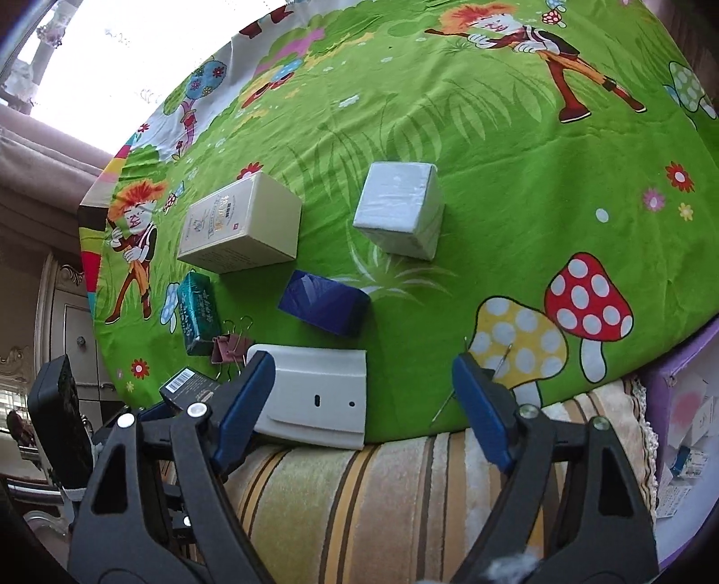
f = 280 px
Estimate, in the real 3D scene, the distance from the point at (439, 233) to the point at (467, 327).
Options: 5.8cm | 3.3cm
5.8cm
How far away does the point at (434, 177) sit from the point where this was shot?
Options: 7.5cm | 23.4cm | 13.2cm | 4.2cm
13.2cm
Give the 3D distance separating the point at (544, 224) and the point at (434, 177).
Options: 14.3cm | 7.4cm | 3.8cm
7.4cm
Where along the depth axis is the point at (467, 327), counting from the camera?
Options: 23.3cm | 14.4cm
14.4cm
